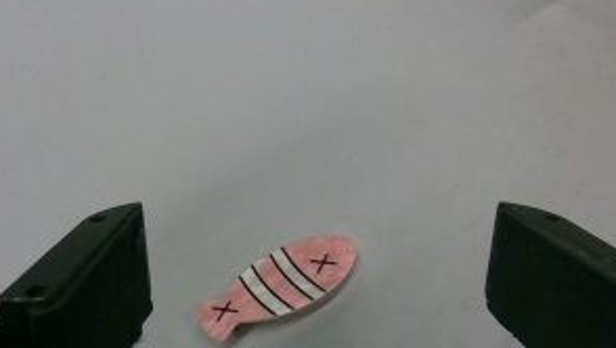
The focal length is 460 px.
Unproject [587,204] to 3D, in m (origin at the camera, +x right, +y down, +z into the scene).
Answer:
(0.096, 0.011, 0.161)

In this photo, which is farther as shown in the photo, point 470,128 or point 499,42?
point 499,42

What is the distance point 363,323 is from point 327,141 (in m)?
0.07

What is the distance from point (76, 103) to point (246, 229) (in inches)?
4.39

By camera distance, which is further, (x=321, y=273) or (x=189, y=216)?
(x=189, y=216)

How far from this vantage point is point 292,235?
0.547ft

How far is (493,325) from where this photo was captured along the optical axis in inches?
5.63

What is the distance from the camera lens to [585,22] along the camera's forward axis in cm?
20.5

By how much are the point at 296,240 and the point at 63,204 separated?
10.0 cm

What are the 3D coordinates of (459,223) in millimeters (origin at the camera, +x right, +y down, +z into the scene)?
(53, 18, 162)

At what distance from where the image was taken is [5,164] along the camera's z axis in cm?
19.8

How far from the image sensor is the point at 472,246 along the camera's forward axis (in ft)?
0.52

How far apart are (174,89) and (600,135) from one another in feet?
0.58

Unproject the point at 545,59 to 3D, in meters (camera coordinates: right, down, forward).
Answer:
(0.099, -0.047, 0.197)

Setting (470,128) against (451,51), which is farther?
(451,51)

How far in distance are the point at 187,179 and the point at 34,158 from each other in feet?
0.25

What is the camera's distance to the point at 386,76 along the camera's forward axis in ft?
0.66

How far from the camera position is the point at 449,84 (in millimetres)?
195

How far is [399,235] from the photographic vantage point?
6.38 inches

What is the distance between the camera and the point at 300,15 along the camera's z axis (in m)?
0.23

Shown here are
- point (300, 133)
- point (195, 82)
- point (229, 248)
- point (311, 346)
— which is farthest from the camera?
point (195, 82)

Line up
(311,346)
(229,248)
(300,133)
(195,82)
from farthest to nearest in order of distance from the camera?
(195,82) > (300,133) > (229,248) > (311,346)

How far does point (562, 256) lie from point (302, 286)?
0.295ft
